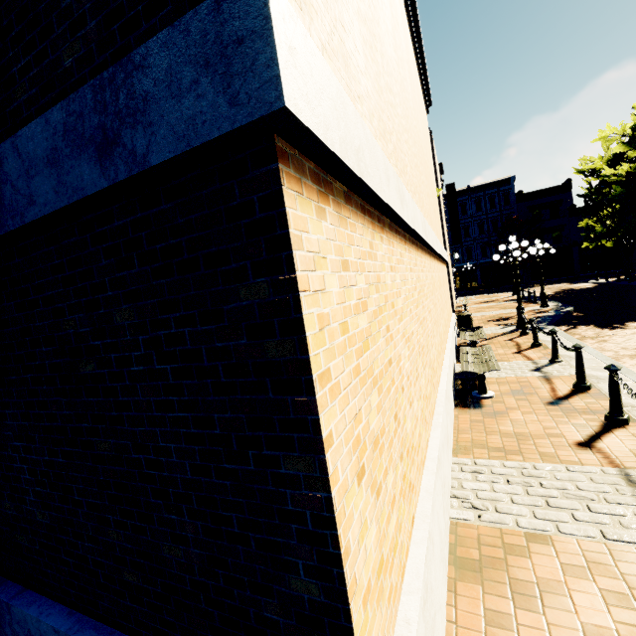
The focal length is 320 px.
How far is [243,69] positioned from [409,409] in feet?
8.06

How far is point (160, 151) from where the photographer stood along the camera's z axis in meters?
1.11

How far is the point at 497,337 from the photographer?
1190 cm

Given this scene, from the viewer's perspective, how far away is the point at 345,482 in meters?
1.25

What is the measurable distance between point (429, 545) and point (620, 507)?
2516 millimetres

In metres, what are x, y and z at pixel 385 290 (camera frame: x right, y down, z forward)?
(0.48, -0.20, 2.28)

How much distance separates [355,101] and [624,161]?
34.2 metres

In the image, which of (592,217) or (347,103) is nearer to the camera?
(347,103)

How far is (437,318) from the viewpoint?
6.36 meters

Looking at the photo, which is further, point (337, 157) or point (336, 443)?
point (337, 157)

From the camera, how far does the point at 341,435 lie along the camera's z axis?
4.15ft

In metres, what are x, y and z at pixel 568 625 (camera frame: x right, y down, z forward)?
(1.79, 2.19, 2.27)

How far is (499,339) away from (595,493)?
891cm

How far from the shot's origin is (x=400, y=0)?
7.11m

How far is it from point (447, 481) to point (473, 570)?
93 centimetres

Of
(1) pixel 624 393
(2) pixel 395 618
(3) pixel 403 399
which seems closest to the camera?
(2) pixel 395 618

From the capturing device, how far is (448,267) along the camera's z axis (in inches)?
812

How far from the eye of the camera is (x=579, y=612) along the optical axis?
2336 millimetres

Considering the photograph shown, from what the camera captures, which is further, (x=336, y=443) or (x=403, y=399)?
(x=403, y=399)

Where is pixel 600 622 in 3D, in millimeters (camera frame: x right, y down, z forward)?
(2002, 2157, 2252)

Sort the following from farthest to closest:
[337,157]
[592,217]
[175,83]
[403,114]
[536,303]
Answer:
[592,217] → [536,303] → [403,114] → [337,157] → [175,83]

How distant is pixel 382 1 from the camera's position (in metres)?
4.01

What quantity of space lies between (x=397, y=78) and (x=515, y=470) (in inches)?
223
